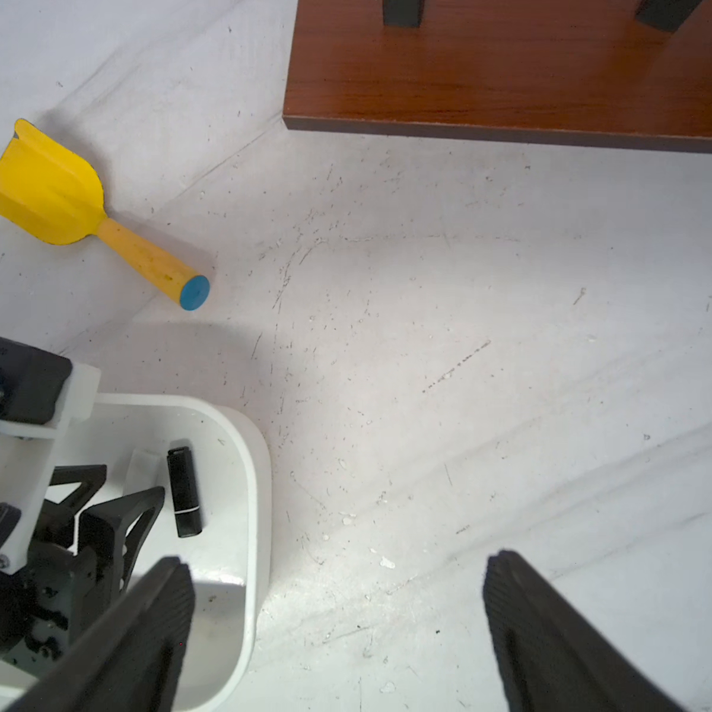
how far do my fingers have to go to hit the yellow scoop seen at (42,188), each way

left by 23.4 centimeters; up by 5.3 centimeters; forward by 27.1 centimeters

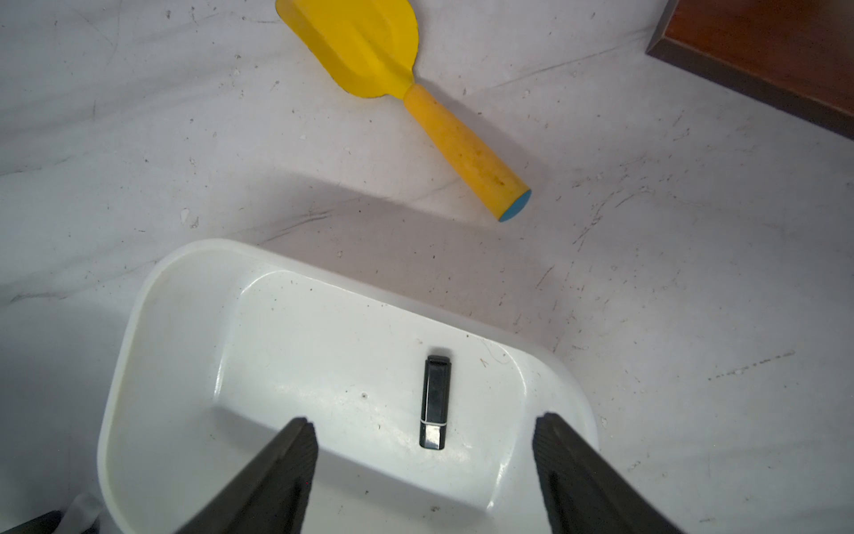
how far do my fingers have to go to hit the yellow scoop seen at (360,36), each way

left by 4.4 centimeters; up by 12.5 centimeters; forward by 18.5 centimeters

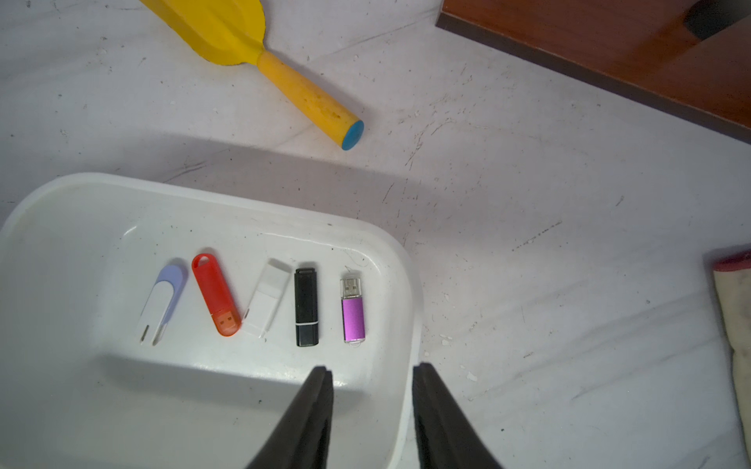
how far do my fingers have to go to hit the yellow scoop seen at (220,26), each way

left by 12.9 centimeters; up by 13.2 centimeters; forward by 20.5 centimeters

